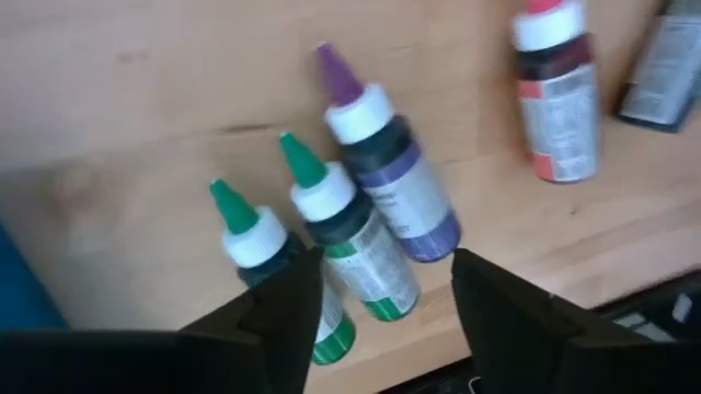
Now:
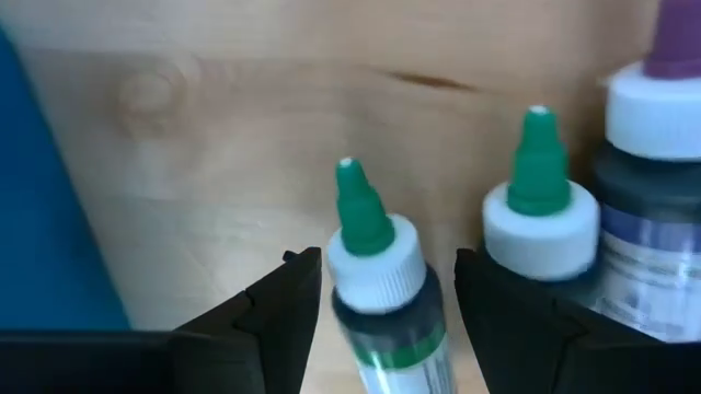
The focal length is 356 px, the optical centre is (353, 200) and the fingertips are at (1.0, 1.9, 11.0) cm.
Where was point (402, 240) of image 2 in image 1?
[264, 218]
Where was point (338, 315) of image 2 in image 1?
[238, 276]
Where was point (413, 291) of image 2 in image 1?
[280, 245]
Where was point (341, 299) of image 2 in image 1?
[238, 264]
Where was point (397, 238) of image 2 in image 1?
[260, 218]
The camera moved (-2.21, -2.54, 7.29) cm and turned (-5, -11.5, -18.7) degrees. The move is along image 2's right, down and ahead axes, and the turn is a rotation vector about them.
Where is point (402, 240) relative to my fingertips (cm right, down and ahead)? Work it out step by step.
Match in image 1: (264, 218)
Lens distortion: small
Corrected for the turn = (264, 218) rotated by (5, 11.5, 18.7) degrees = (340, 170)
Parallax in y = 170 - 240 = -70 px
Pixels from centre = 170 - 200 = -30 px
Depth = (focal length · move down - pixels from centre · move ahead) / parallax = (356 · (-2.54) - (-30) · 7.29) / (-70) = (-904.24 - (-218.7)) / (-70) = -685.54 / (-70) = 9.8 cm
Right of the camera = (x - centre x) · depth / focal length = (402 - 353) · 9.8 / 356 = 1.3 cm
Down from the camera = (y - centre y) · depth / focal length = (240 - 200) · 9.8 / 356 = 1.1 cm
Offset = (right, down, depth) - fingertips = (1.3, 1.1, 9.8) - (1.0, 1.9, 11.0) = (0.3, -0.8, -1.2) cm
Would closing now pinch that exact spot? maybe
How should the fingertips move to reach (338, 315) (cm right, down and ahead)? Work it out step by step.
Match in image 1: (238, 276)
Lens distortion: small
Corrected for the turn = (238, 276) rotated by (5, 11.5, 18.7) degrees = (301, 215)
Parallax in y = 215 - 315 = -100 px
Pixels from centre = 215 - 200 = 15 px
Depth = (focal length · move down - pixels from centre · move ahead) / parallax = (356 · (-2.54) - 15 · 7.29) / (-100) = (-904.24 - 109.35) / (-100) = -1013.59 / (-100) = 10.1 cm
Right of the camera = (x - centre x) · depth / focal length = (338 - 353) · 10.1 / 356 = -0.4 cm
Down from the camera = (y - centre y) · depth / focal length = (315 - 200) · 10.1 / 356 = 3.3 cm
Offset = (right, down, depth) - fingertips = (-0.4, 3.3, 10.1) - (1.0, 1.9, 11.0) = (-1.4, 1.4, -0.9) cm
Would closing now pinch that exact spot? yes
